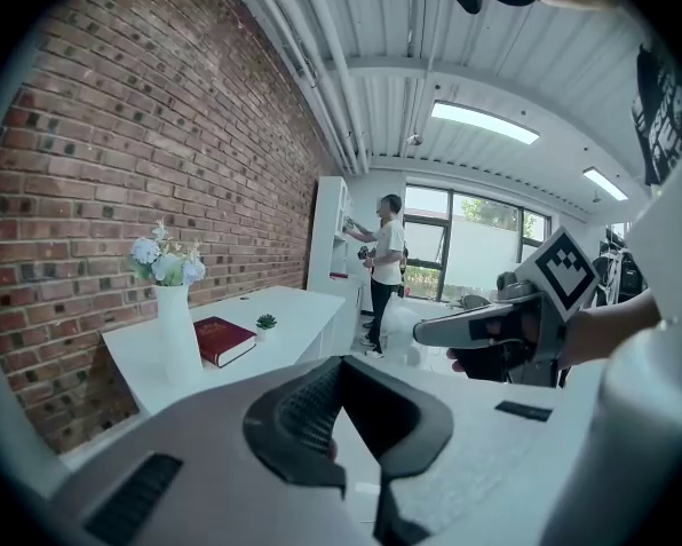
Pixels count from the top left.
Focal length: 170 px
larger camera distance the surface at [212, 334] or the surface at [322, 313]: surface at [322, 313]
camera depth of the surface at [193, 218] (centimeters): 63.1
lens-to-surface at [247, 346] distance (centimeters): 48.0
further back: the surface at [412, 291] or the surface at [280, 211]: surface at [412, 291]
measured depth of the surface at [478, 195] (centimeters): 279.6
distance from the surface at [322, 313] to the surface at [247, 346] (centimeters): 50.8
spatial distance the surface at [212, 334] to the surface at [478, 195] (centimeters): 434.1
